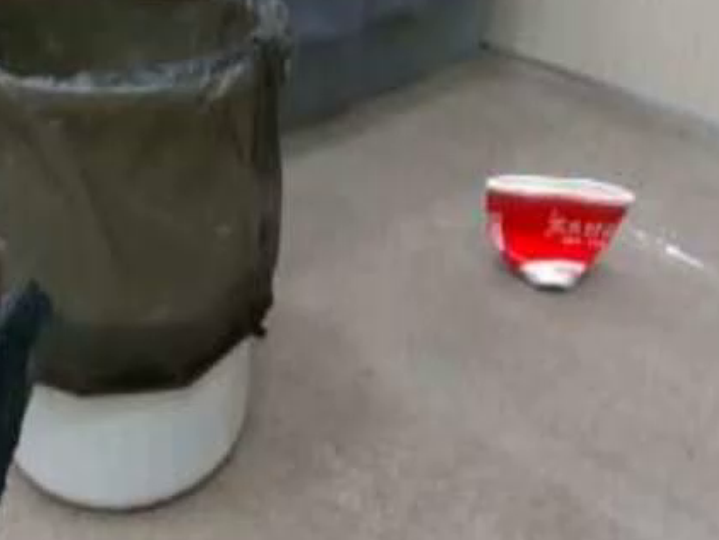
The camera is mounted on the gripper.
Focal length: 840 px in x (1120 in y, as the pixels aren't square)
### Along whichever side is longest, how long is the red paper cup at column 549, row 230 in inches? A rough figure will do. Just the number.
6

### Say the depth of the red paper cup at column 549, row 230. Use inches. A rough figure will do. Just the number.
37

